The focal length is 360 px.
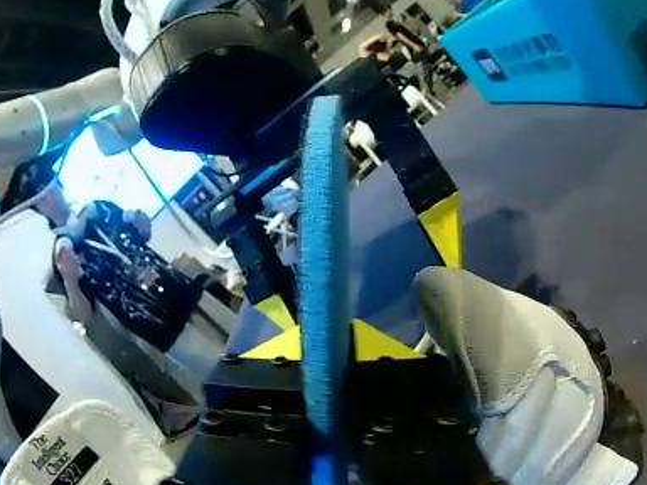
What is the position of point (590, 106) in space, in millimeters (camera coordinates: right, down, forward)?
(282, -132, 274)

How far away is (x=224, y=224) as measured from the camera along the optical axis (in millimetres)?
204

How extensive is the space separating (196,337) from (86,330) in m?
1.77

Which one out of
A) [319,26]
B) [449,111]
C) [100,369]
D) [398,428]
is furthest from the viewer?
[319,26]

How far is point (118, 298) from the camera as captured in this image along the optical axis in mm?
1320

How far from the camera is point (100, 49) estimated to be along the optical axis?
423.3cm

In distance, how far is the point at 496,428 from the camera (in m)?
0.08

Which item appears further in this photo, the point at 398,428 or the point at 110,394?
the point at 110,394

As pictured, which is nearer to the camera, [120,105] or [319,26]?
[120,105]

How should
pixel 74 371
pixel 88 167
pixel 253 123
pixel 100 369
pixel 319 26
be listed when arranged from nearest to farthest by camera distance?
1. pixel 253 123
2. pixel 88 167
3. pixel 74 371
4. pixel 100 369
5. pixel 319 26

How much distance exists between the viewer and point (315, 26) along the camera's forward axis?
5.96 metres

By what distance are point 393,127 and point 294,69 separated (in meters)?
0.05

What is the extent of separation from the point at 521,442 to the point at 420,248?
1.036 ft

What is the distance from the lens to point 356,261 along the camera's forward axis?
49.3 cm

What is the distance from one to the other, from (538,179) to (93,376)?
10.541 ft

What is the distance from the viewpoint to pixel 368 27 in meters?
5.76

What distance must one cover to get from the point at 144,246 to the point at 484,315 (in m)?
1.55

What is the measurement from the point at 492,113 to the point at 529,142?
170 millimetres

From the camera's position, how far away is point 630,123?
0.679 feet

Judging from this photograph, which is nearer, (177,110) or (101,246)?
(177,110)

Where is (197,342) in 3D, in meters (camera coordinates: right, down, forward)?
(-0.532, 0.440, 1.413)

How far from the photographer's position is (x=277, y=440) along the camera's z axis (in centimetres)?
6.9

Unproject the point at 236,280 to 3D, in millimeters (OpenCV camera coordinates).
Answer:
(-1032, 468, 4151)
